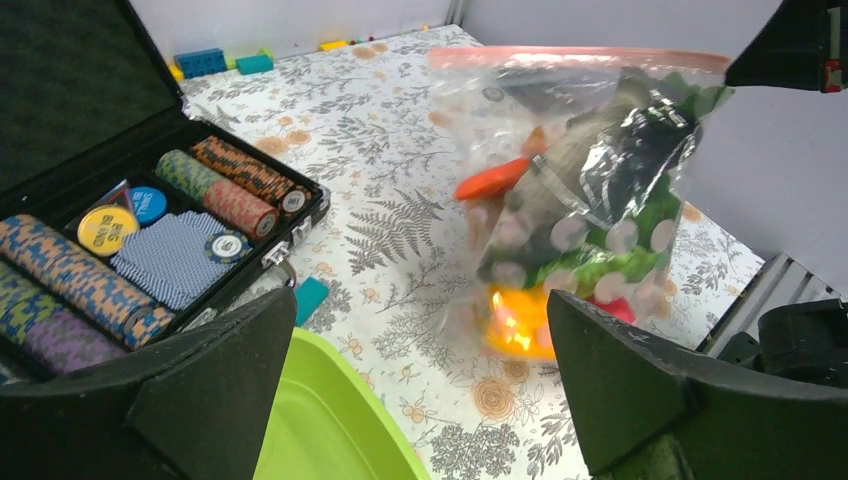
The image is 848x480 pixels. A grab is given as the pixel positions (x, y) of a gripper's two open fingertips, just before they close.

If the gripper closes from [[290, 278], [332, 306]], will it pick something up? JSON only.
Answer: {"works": false, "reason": "blocked"}

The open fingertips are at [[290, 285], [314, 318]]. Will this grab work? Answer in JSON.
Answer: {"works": false, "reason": "blocked"}

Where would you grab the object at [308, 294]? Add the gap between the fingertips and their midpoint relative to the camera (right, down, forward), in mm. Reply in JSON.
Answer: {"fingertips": [[286, 310], [340, 285]], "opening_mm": 60, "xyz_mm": [-114, 54, 440]}

